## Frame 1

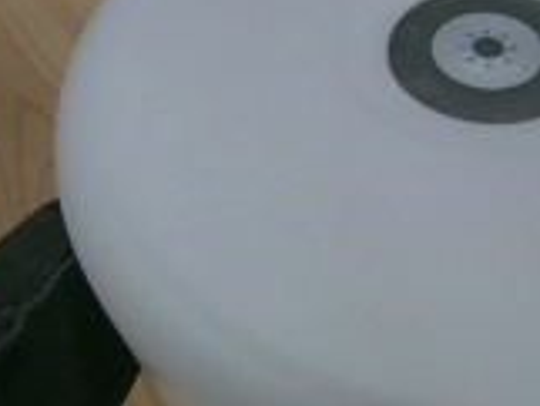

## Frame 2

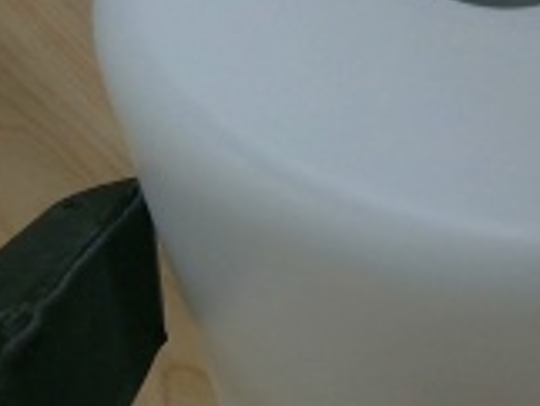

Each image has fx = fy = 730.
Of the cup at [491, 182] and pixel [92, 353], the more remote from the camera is pixel [92, 353].
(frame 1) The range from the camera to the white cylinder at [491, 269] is 5.0 centimetres.
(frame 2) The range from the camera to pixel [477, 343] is 5.6 centimetres.
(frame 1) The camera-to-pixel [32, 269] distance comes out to 7.2 centimetres.
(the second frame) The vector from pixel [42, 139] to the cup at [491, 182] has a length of 19.4 centimetres.
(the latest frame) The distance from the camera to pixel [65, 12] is 26.3 centimetres.
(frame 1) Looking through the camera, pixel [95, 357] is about 7.8 centimetres away.
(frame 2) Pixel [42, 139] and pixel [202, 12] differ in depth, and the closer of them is pixel [202, 12].
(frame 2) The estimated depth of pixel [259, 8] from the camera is 6.4 centimetres.
